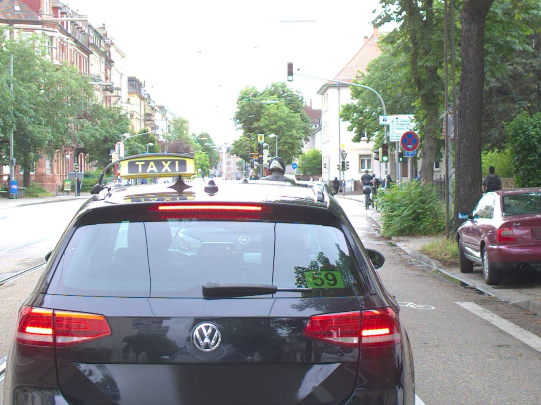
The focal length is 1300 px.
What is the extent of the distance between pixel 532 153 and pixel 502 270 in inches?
708

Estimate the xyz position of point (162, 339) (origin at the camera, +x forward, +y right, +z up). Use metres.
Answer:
(4.98, -0.42, -0.52)

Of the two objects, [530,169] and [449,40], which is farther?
[530,169]

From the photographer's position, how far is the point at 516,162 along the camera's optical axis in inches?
1762

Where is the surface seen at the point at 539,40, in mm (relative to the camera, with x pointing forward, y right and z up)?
(40362, 8335, 4993)

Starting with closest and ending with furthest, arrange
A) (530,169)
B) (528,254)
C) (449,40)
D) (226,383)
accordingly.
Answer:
(226,383) < (528,254) < (449,40) < (530,169)

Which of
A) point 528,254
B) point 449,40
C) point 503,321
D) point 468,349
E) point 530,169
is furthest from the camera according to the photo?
point 530,169

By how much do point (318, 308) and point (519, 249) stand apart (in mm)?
14156

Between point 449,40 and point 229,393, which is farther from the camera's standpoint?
point 449,40

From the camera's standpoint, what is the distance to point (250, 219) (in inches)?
212

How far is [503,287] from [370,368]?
14511 millimetres

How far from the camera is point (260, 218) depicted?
5.37m

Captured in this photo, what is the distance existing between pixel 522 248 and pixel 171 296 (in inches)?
562

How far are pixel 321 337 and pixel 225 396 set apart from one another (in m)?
0.44

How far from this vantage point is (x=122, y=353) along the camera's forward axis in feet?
16.3

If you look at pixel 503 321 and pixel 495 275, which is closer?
pixel 503 321

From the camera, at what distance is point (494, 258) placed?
64.8ft

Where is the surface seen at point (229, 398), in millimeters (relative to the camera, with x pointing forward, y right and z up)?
(4984, -157, -747)

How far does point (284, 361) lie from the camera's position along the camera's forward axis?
4.93 metres

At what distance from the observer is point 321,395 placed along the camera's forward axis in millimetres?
5002

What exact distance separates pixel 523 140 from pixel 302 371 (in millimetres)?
33144

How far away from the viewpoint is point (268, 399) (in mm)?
4965

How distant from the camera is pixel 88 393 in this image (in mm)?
5009
